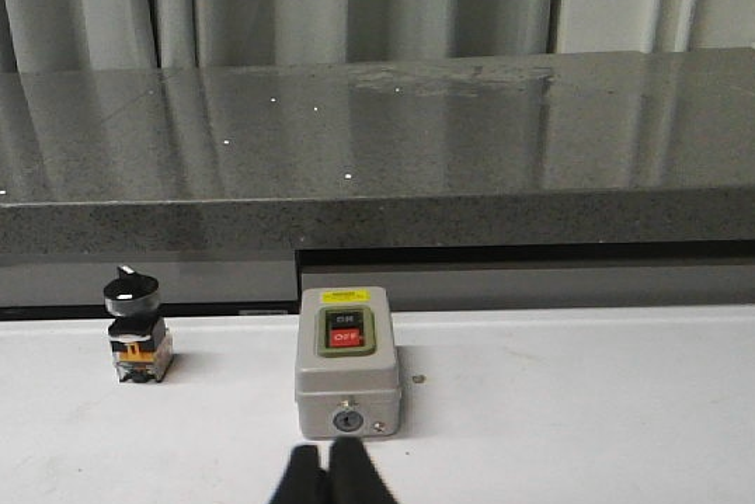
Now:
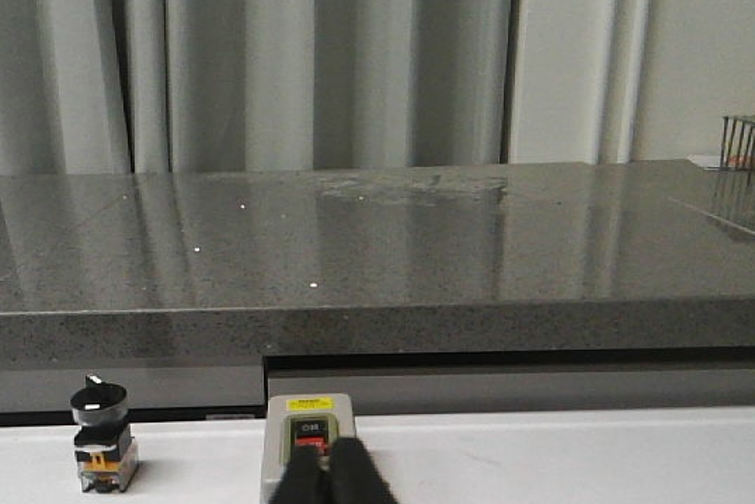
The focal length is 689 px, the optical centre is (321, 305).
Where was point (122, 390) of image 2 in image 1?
[154, 282]
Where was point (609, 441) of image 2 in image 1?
[655, 337]
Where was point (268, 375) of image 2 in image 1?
[301, 269]
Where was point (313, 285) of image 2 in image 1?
[348, 176]
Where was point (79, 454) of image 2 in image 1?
[114, 344]
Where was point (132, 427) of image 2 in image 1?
[166, 321]
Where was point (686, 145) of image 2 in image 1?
[750, 31]
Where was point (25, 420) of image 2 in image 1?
[60, 314]
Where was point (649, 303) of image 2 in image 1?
[707, 192]
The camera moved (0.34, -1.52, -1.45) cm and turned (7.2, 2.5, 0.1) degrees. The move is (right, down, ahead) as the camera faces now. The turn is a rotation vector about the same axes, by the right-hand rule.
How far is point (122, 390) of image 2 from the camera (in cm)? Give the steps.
Match in image 1: (154, 282)
Lens distortion: small
Without the rotation = (154, 282) rotated by (-7.2, -2.5, -0.1) degrees = (121, 369)
Disparity in y = 369 - 390 = -21 px
Pixels from centre = 369 - 305 = 64 px
Depth = (focal length * move down - pixels from centre * move ahead) / disparity = (689 * (-1.52) - 64 * (-1.45)) / (-21) = (-1047.28 - (-92.8)) / (-21) = -954.48 / (-21) = 45.5 cm
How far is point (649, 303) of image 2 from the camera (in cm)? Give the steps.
Match in image 1: (707, 192)
Lens distortion: small
Without the rotation = (707, 192) rotated by (-7.2, -2.5, -0.1) degrees = (664, 281)
Disparity in y = 281 - 303 = -22 px
Pixels from centre = 281 - 305 = -24 px
Depth = (focal length * move down - pixels from centre * move ahead) / disparity = (689 * (-1.52) - (-24) * (-1.45)) / (-22) = (-1047.28 - 34.8) / (-22) = -1082.08 / (-22) = 49.2 cm
